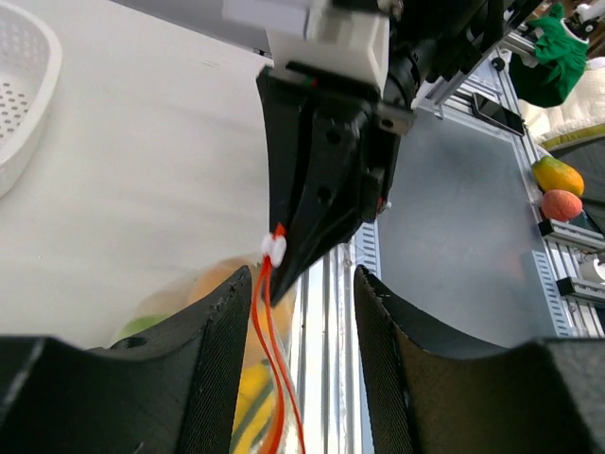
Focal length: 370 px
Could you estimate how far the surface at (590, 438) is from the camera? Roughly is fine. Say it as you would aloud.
three centimetres
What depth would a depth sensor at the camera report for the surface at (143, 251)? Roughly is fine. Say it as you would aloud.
forty centimetres
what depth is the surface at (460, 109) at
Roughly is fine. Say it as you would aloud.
eighty-one centimetres
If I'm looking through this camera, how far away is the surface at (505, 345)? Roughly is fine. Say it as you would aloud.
fifty-five centimetres
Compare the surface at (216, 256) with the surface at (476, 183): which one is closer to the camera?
the surface at (216, 256)
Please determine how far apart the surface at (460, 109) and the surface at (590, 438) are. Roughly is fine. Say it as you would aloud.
eighty-eight centimetres
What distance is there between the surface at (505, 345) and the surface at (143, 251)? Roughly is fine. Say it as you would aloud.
fifty-two centimetres
